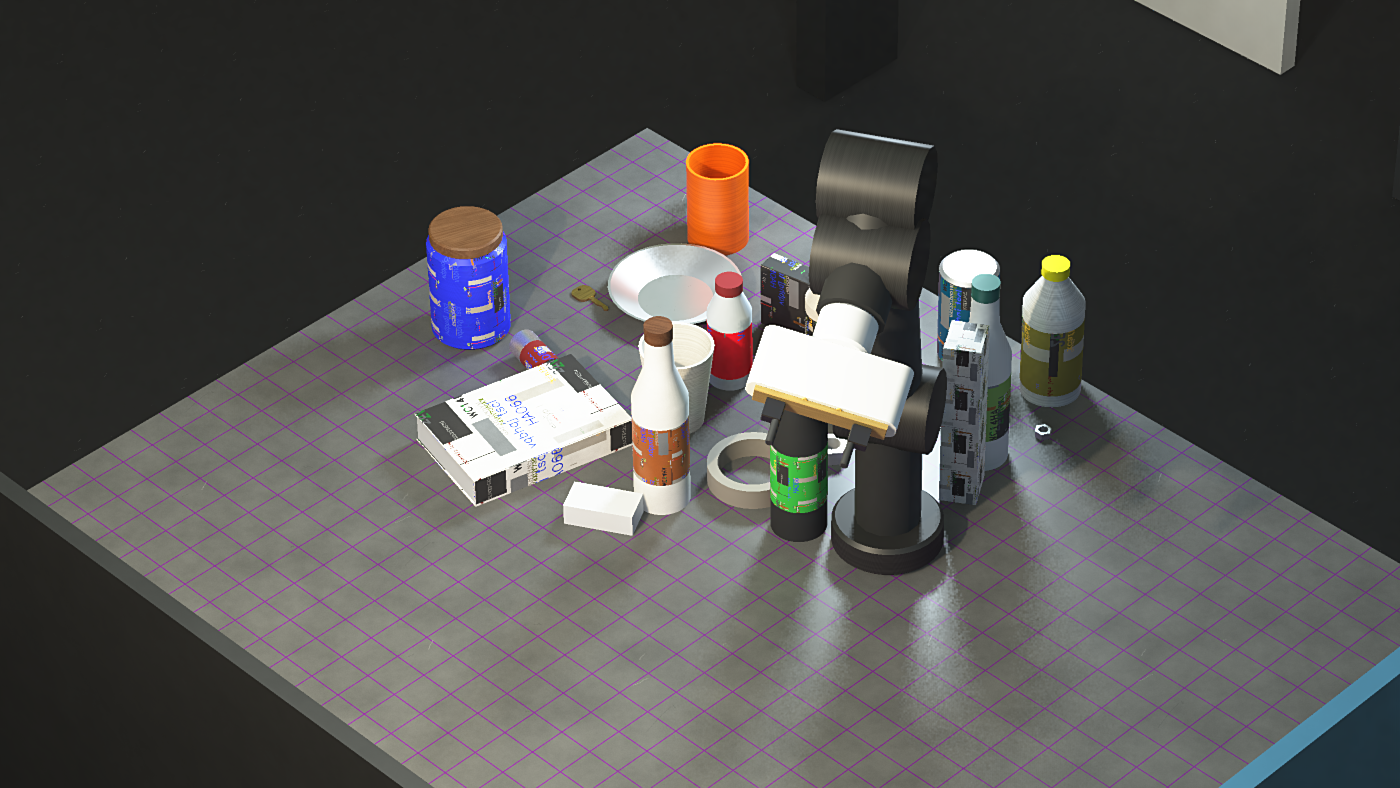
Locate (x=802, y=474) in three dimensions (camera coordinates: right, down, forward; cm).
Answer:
(10.6, 8.3, 447.9)

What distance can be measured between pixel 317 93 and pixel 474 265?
1675 mm

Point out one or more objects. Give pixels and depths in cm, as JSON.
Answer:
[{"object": "block", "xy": [603, 508], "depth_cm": 454.5}, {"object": "battery", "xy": [530, 349], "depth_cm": 474.5}]

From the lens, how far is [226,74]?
6375 mm

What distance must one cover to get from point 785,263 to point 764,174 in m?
1.399

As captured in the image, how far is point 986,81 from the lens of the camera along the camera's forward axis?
6336mm

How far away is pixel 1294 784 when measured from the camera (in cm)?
347.2

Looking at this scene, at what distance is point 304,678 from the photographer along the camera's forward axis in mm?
4384

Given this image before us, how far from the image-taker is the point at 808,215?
6087 mm

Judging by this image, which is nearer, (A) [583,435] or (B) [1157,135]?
(A) [583,435]

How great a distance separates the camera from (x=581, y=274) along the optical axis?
4900 mm

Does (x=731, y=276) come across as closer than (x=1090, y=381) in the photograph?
Yes

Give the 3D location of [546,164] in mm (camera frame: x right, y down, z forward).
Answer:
(-219, -328, 6190)

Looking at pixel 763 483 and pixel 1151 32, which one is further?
pixel 1151 32

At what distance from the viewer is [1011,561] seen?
14.794 ft

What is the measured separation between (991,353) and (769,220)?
522 millimetres

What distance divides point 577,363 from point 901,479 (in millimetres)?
453

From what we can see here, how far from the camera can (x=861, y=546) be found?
4479 millimetres
